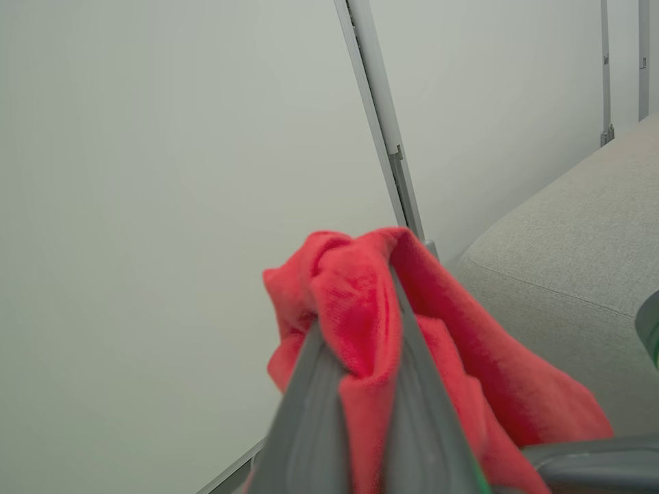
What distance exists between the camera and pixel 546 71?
0.962 metres

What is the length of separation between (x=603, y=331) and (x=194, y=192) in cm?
61.2

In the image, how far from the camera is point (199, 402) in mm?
649

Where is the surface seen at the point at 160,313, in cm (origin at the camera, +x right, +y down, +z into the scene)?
(-27.2, 10.8, 58.4)

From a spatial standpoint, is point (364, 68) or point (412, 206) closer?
point (364, 68)

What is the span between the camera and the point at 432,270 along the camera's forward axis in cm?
10.1

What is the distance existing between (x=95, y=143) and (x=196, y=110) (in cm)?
14.5

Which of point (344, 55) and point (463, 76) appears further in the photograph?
point (463, 76)

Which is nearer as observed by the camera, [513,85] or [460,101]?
[460,101]

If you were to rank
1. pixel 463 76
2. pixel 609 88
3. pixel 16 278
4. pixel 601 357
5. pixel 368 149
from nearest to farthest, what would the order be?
pixel 601 357 → pixel 16 278 → pixel 368 149 → pixel 463 76 → pixel 609 88

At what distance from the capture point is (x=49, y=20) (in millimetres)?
440

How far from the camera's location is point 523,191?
1.032 meters

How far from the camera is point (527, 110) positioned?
0.957 meters

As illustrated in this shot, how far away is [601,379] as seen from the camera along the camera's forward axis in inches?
14.58

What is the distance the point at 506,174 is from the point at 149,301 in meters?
0.978

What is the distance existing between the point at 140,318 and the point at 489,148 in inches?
36.28

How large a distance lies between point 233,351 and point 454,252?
62.5 centimetres

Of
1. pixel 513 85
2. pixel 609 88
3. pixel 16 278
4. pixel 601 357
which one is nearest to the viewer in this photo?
pixel 601 357

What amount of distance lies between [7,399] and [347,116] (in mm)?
706

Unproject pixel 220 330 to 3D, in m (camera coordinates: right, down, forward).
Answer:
(-0.195, 0.151, 0.639)

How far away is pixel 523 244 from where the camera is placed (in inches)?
19.75

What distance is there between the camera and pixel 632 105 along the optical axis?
3.810ft

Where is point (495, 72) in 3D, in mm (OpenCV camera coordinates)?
(459, -485, 854)
